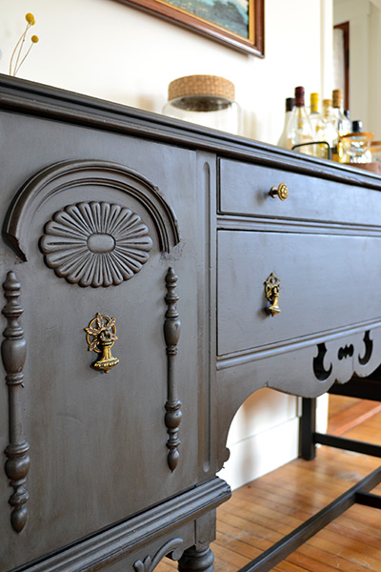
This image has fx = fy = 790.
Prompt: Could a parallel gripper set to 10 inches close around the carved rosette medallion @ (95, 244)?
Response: Yes

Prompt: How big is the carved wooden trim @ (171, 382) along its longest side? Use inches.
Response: 11.2 inches

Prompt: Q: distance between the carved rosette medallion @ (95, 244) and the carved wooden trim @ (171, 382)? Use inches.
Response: 9.1 inches

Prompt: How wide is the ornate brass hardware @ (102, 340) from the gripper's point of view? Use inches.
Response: 1.5 inches

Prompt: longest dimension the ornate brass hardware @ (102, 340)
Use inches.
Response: 3.1 inches

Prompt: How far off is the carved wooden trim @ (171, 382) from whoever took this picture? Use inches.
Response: 44.0 inches

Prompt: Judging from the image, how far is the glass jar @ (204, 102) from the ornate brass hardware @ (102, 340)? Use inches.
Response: 29.9 inches

